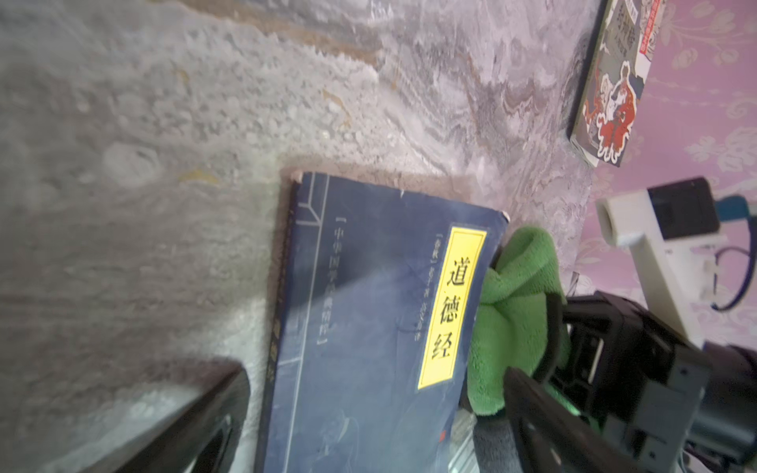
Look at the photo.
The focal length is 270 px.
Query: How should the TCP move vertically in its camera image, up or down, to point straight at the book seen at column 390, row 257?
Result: up
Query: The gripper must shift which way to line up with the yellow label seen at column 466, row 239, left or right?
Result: right
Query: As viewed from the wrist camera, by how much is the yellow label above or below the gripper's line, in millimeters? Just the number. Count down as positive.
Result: -15
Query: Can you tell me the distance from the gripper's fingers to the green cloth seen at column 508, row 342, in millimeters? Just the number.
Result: 132
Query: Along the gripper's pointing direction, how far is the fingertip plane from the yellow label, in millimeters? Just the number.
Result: 74
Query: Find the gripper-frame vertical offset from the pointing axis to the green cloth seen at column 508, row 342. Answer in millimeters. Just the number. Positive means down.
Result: 60
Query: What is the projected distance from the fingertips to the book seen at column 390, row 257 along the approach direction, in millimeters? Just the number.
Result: 42
